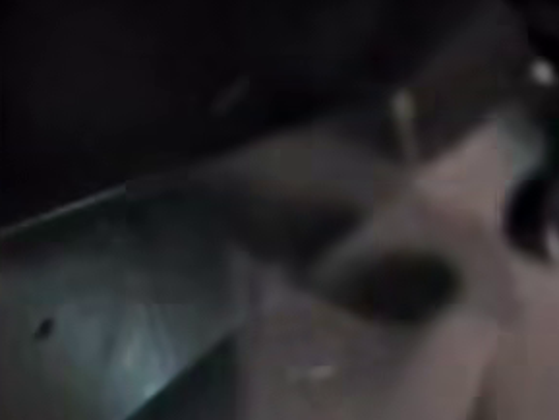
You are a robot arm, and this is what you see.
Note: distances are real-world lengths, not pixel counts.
[request] Tell me how far it is between point (16, 271) and point (542, 177). Reply in plain English.
[reply] Straight line: 0.098 meters.
[request] Determine whether point (28, 264) is positioned at a distance of less than 0.04 meters from the camera. Answer yes or no.
[reply] No
[request] I want to know how far point (16, 279) is from point (28, 264). Reply in plain English.
[reply] They're about 0.004 meters apart.
[request] Please determine how far apart point (552, 140) and point (558, 86) are. Reply in plain English.
[reply] Just about 0.020 meters.
[request] Would you say point (542, 177) sits under 0.08 meters away from the camera? Answer yes or no.
[reply] No
[request] What's the depth to point (16, 279)? Reply in plain English.
[reply] It's 0.101 meters away.
[request] checking depth order, point (530, 206) or point (558, 86) nearer the camera? Reply in plain English.
[reply] Point (558, 86) is nearer.
